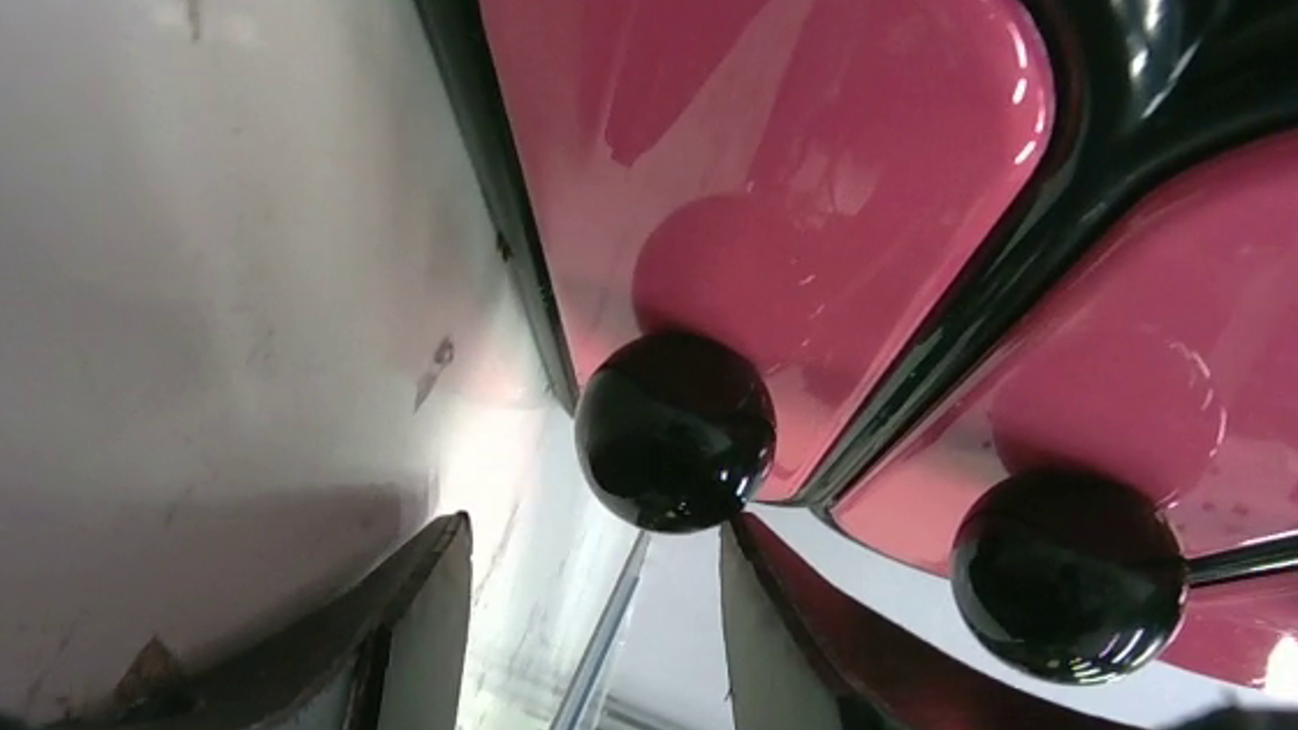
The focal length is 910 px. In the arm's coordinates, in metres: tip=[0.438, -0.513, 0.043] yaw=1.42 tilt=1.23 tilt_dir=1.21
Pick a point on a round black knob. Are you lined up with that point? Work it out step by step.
Round black knob: at (673, 427)
Spot straight below the gripper: (445, 477)
Offset right in the image ≈ 0.008 m
Offset up in the image ≈ 0.029 m
Image right, in the arm's axes = (cos(yaw), sin(yaw)) = (cos(1.42), sin(1.42)) = (0.150, 0.989)
Image up, in the arm's axes = (-sin(yaw), cos(yaw)) = (-0.989, 0.150)
Move = offset right × image right + offset up × image up = 0.008 × (0.150, 0.989) + 0.029 × (-0.989, 0.150) = (-0.027, 0.012) m
New position = tip + move = (0.438, -0.513) + (-0.027, 0.012) = (0.411, -0.501) m
Length of the move = √((-0.027)² + 0.012²) = 0.030 m
Lined up (within 0.02 m)? 0.030 ≥ 0.02, so no
